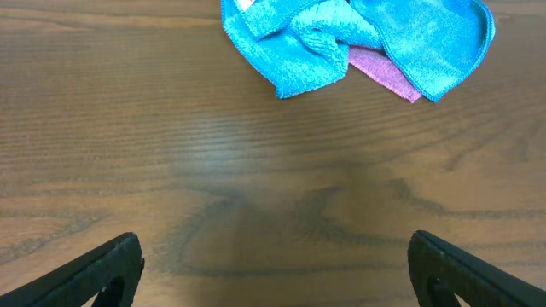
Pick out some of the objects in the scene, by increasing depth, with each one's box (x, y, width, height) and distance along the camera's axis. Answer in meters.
1. blue cloth: [222, 0, 159, 98], 0.257 m
2. blue cloth: [351, 0, 144, 102], 0.269 m
3. purple cloth: [349, 46, 72, 57], 0.269 m

